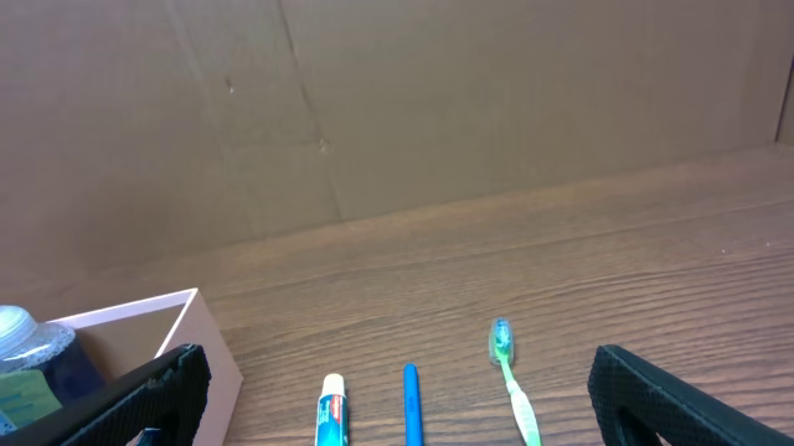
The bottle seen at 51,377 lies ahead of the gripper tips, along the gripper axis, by 14.8 cm.
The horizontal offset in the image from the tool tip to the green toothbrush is 8.5 cm to the right.
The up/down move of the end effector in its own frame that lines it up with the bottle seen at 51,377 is 15.8 cm down.
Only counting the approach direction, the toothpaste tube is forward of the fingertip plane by 14.2 cm.
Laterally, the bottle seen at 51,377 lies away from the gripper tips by 25.5 cm to the left.
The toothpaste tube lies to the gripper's left.
